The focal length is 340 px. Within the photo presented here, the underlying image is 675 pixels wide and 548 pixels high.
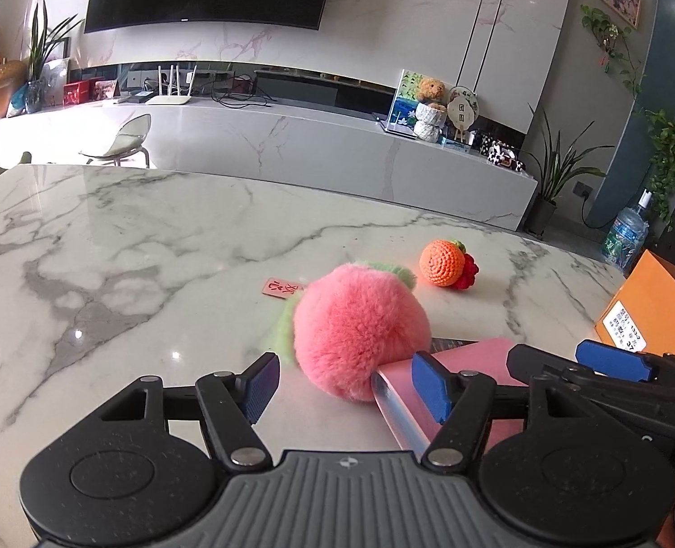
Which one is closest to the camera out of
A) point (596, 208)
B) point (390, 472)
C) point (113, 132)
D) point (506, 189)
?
point (390, 472)

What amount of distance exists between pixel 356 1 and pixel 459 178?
979mm

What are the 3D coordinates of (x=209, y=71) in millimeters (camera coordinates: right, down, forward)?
(-618, -967, 1311)

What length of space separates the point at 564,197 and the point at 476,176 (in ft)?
3.023

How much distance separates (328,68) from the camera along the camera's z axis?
1367 millimetres

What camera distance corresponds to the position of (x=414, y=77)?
53.83 inches

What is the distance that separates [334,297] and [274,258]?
12.9 cm

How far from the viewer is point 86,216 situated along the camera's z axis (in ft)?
0.944

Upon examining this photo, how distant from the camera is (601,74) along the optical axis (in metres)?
1.269

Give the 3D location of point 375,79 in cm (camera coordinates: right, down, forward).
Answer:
(17.5, -92.8, 140.2)

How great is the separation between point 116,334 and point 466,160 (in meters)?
1.512

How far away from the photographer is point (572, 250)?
166.0cm

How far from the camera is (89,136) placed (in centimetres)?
118.1

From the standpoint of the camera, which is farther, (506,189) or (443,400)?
(506,189)

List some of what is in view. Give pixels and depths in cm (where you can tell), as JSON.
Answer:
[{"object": "small pink tag", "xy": [281, 289]}, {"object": "pink notebook", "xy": [463, 366]}, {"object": "marble table", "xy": [122, 248], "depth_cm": 26.1}]

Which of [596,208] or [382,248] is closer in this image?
[382,248]

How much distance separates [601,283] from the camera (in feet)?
1.392

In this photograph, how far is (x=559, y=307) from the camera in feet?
1.098
